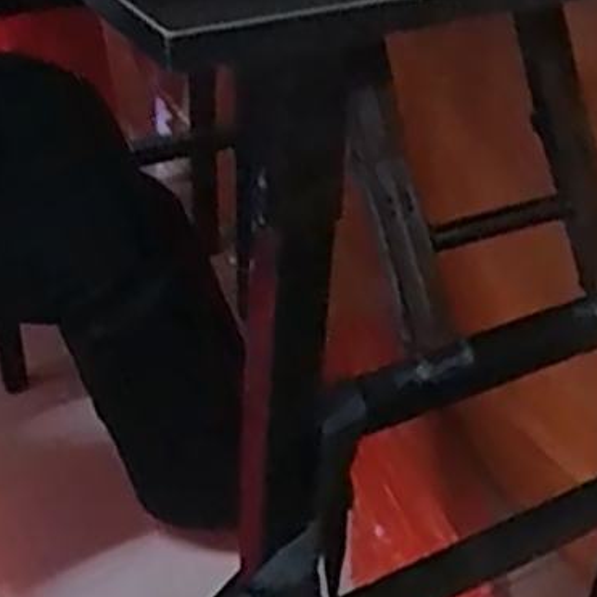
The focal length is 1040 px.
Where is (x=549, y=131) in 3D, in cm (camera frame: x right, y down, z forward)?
(15.5, -10.3, 63.2)

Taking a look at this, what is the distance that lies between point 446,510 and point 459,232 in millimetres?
579

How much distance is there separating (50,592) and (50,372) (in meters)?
0.31

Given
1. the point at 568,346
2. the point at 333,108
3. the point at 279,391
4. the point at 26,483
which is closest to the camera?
the point at 333,108

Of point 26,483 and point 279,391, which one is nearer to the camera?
point 279,391

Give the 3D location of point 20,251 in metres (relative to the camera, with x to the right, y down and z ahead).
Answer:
(-0.243, -0.041, 0.909)

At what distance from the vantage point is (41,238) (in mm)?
908

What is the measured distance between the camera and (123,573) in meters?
1.09

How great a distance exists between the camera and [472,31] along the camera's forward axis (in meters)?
1.06

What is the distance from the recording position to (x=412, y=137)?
1.13 m

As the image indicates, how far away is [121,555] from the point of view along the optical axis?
1.12m

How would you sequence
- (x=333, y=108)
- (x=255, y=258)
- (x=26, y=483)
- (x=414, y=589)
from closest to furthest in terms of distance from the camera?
(x=333, y=108) < (x=255, y=258) < (x=414, y=589) < (x=26, y=483)

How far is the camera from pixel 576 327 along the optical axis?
0.65m

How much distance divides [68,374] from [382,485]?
46.5cm

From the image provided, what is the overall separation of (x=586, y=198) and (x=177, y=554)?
2.043 ft

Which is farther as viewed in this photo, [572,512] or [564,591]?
[564,591]

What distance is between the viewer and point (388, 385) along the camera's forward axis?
1.952ft

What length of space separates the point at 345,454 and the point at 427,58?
0.58 metres

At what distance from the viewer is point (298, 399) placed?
0.56m

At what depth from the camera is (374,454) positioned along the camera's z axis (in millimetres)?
1062

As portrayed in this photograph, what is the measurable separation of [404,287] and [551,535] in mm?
272

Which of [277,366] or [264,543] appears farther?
[264,543]

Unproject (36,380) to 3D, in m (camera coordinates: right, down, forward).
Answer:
(-0.330, 0.103, 1.320)
